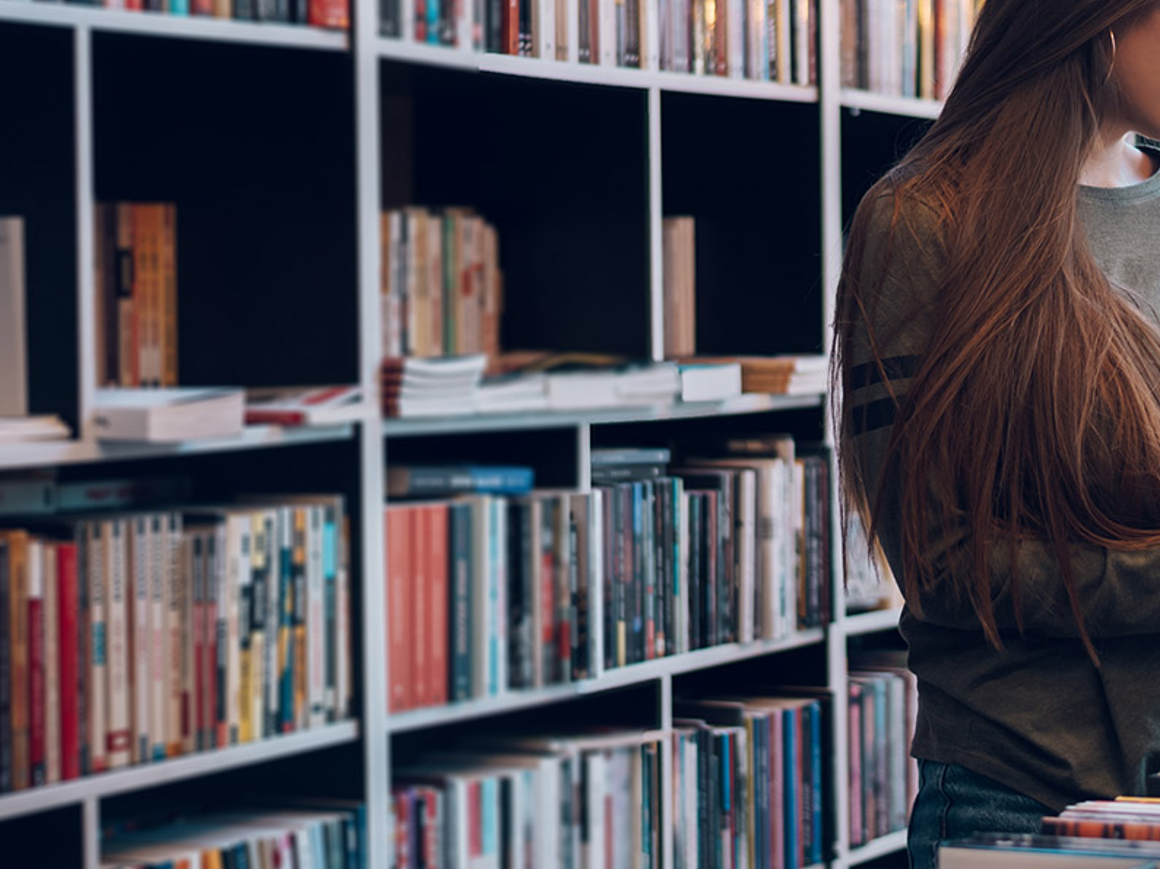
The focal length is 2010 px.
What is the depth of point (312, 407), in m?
2.14
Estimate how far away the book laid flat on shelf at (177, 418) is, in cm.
194.8
